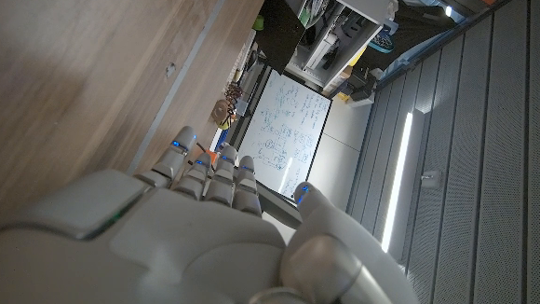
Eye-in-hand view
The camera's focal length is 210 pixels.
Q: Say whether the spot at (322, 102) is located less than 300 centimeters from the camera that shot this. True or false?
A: True
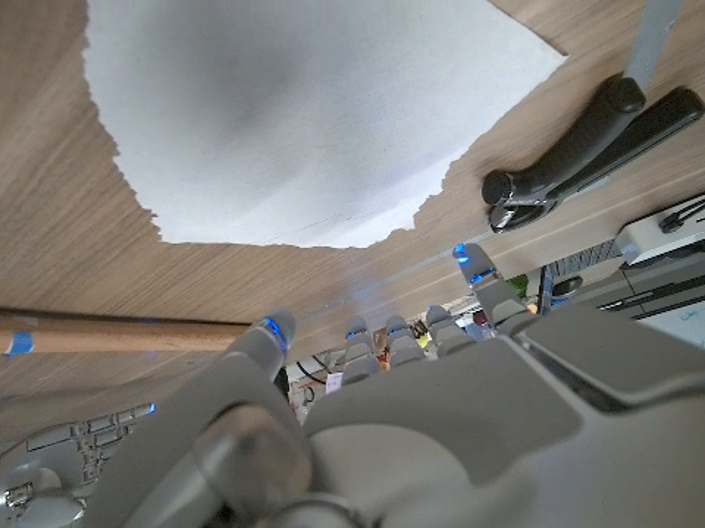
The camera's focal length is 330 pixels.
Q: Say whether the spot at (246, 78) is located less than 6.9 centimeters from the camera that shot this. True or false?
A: False
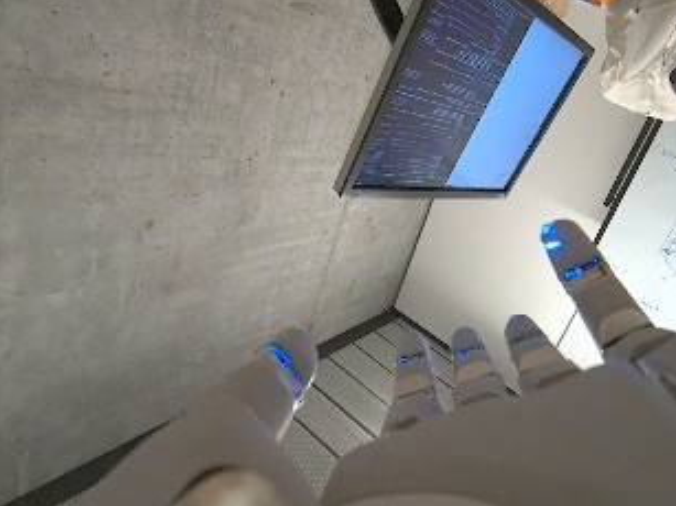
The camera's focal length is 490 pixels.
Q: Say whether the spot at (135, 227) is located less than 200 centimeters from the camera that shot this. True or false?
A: True
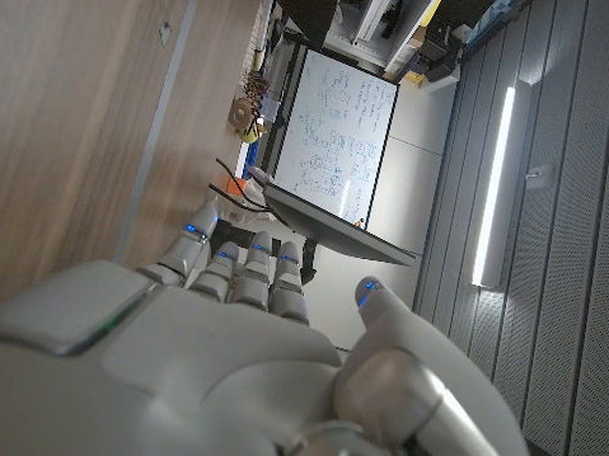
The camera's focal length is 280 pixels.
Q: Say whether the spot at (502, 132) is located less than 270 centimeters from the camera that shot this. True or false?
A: True
